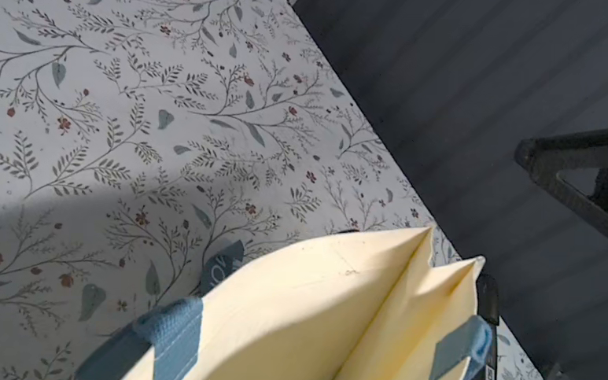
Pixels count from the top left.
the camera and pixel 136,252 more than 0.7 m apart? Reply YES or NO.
NO

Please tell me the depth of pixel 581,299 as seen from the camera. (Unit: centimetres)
80.4 cm

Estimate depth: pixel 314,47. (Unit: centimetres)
87.9 cm

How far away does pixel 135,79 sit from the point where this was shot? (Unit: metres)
0.577 m

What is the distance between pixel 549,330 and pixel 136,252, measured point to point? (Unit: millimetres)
652 mm

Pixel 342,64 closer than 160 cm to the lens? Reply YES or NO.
YES

